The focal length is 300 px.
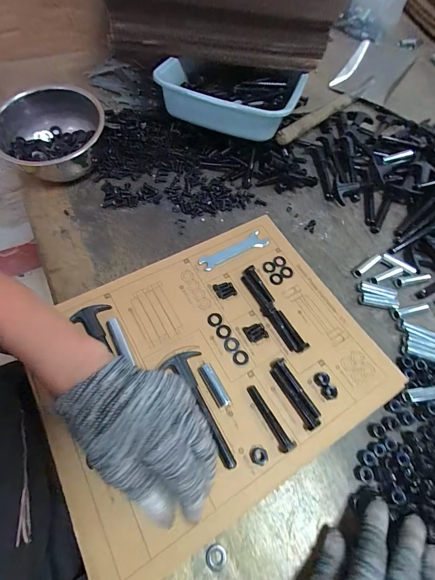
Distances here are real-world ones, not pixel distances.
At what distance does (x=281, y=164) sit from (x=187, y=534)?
0.534m

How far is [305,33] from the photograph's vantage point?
53.3 centimetres

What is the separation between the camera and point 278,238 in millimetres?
463

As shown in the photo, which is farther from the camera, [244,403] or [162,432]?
[244,403]

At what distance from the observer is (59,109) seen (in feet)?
1.674

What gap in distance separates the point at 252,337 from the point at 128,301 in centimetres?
16.7

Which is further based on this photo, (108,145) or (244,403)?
(108,145)

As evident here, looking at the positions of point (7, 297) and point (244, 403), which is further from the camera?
point (244, 403)

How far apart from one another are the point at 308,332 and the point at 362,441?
137 millimetres

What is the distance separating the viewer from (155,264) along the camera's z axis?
1.353ft

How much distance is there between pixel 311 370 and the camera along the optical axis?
14.35 inches

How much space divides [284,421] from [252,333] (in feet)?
0.354

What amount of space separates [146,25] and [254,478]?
650 mm

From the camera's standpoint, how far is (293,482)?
1.041 feet

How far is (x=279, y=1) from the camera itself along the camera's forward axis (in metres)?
0.460

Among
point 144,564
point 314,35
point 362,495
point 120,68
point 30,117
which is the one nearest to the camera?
point 144,564

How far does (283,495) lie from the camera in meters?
0.311

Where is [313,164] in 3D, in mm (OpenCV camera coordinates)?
(194, -255, 599)

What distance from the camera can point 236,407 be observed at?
336 mm

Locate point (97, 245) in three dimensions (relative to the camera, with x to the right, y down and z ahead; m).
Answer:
(-0.179, -0.066, 0.442)

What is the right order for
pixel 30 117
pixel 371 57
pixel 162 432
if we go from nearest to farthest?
pixel 162 432 → pixel 30 117 → pixel 371 57

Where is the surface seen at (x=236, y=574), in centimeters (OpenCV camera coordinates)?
(1.8, 26.7, 27.7)

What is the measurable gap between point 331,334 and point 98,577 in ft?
1.133
